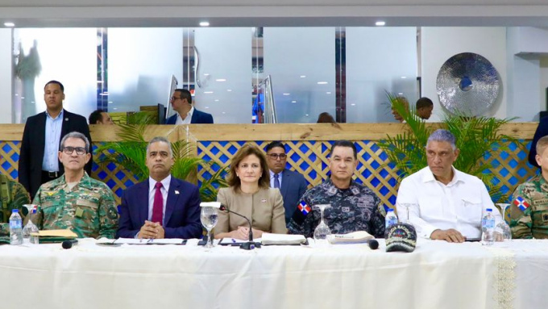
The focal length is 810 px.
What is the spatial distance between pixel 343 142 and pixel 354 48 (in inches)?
204

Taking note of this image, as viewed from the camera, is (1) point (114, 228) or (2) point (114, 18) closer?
(1) point (114, 228)

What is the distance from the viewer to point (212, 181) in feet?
20.2

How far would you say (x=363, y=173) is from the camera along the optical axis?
6.46 metres

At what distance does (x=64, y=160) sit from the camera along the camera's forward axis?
4035 millimetres

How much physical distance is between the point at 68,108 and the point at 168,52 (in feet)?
4.28

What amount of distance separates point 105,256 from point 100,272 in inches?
2.5

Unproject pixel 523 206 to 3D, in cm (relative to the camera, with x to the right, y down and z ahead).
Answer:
(118, 24, 386)

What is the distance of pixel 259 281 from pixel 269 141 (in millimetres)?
3433

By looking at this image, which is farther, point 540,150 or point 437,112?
point 437,112

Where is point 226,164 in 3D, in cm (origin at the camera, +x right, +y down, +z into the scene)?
(-37, 8, 631)

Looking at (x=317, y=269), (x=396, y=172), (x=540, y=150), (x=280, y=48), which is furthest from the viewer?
(x=280, y=48)

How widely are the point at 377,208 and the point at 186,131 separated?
8.33 ft

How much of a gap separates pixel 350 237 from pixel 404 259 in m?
0.36

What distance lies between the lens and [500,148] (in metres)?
6.48

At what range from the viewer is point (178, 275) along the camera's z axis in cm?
301

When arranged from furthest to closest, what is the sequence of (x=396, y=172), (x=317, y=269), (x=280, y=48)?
(x=280, y=48) → (x=396, y=172) → (x=317, y=269)

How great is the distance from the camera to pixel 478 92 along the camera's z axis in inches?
392

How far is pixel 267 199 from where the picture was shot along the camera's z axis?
13.0 ft

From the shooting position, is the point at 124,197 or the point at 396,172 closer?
the point at 124,197

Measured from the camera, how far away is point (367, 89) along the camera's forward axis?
9.21 metres

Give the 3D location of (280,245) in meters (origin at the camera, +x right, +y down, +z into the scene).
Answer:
(0.03, 0.37, 3.29)

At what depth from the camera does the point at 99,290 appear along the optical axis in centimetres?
303
